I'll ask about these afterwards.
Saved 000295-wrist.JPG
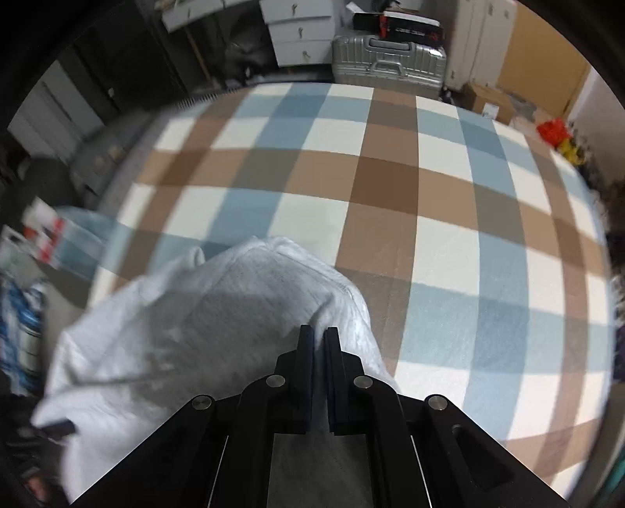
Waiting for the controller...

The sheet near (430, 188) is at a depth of 185mm.
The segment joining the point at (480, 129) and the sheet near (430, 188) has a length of 151mm.
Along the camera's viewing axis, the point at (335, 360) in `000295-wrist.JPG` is 88mm out.
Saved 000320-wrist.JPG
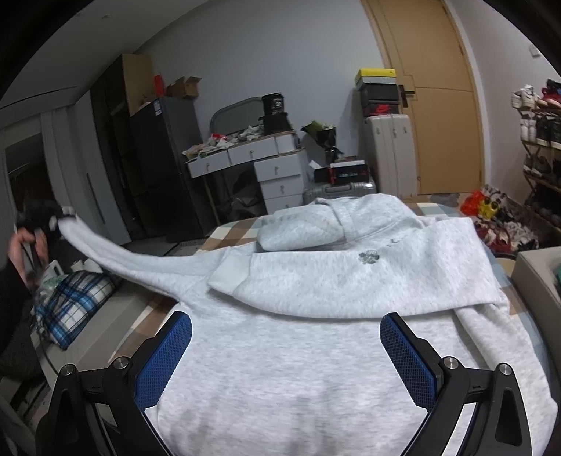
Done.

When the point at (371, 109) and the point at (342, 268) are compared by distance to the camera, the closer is the point at (342, 268).
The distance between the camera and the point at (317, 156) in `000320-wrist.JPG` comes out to 1966mm.
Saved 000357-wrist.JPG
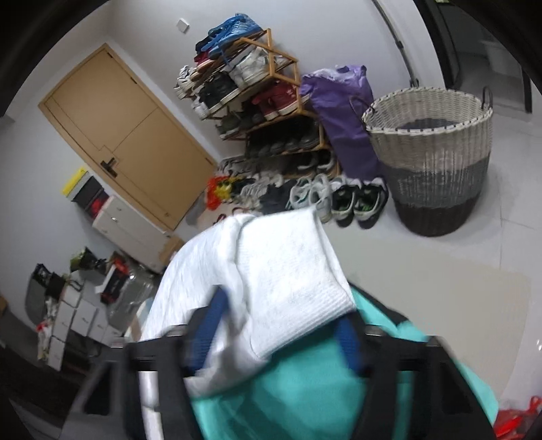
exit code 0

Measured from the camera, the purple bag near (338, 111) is 657mm away.
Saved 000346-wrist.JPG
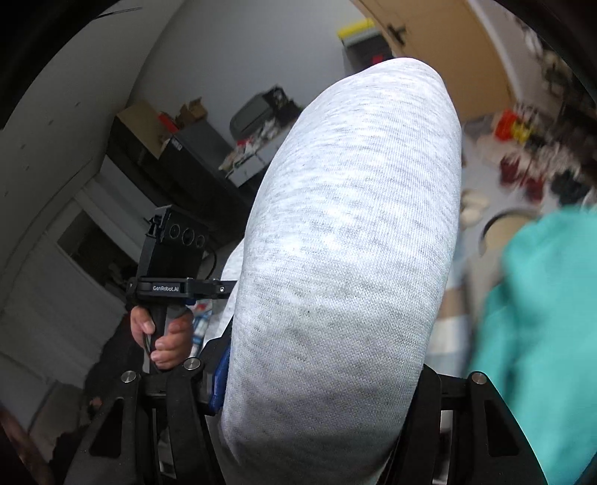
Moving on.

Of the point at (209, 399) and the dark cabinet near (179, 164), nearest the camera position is the point at (209, 399).
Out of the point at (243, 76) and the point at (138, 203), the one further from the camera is the point at (138, 203).
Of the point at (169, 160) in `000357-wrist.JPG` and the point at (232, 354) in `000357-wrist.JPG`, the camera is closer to the point at (232, 354) in `000357-wrist.JPG`.
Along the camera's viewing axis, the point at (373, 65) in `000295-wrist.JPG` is 686mm out.
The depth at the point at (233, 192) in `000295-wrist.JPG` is 200mm.
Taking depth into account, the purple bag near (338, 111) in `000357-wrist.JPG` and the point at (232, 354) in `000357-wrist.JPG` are 805mm apart.
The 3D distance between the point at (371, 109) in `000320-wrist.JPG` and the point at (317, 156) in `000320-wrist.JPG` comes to 660mm.
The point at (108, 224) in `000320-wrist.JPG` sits 2616mm from the camera.
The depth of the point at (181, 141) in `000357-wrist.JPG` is 1872mm.
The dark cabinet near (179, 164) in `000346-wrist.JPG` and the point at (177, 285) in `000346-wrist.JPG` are 2421mm apart.
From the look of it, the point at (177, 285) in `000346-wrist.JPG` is 224mm from the camera.
